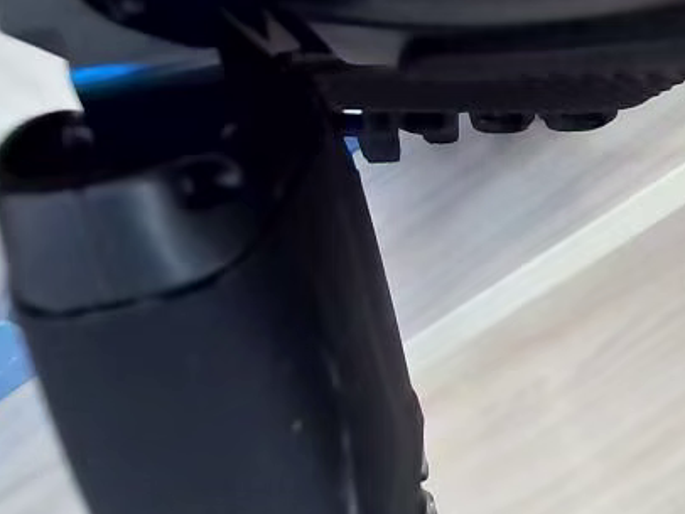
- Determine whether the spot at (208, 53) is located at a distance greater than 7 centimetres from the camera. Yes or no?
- no
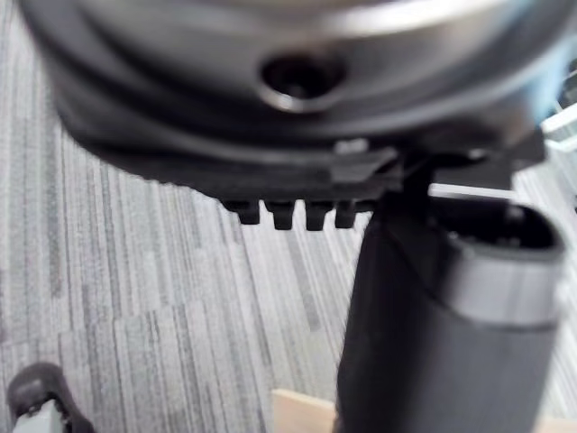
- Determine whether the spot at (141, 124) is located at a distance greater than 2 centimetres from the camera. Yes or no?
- yes
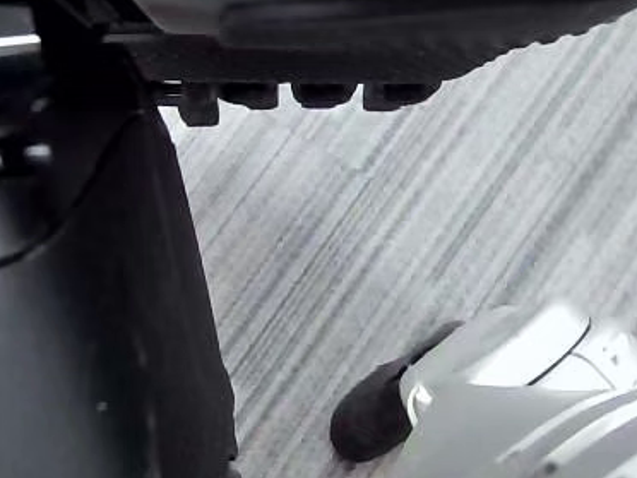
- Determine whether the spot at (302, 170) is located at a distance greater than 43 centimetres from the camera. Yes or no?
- yes
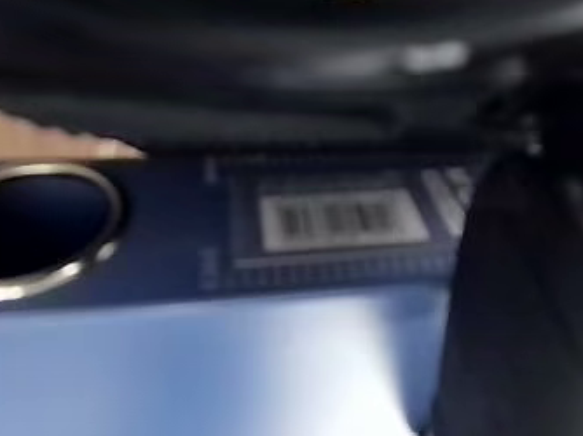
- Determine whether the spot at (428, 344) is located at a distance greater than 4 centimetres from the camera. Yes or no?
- yes
